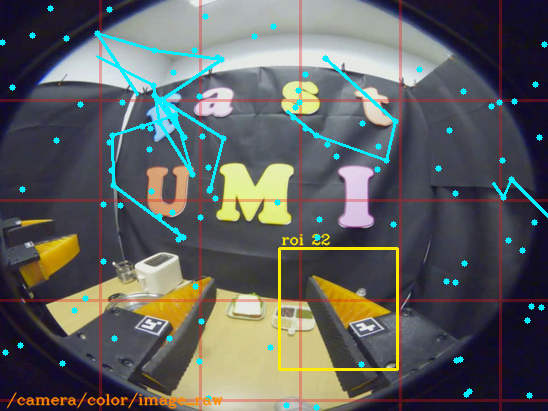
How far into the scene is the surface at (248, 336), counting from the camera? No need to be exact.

46 cm

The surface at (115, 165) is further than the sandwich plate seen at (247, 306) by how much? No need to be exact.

17 cm

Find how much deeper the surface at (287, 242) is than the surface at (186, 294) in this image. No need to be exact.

72 cm

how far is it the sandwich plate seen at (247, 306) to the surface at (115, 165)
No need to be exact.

111 cm

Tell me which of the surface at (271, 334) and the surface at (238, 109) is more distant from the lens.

the surface at (238, 109)

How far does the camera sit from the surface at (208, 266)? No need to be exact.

85 cm

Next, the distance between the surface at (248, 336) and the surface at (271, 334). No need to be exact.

8 cm

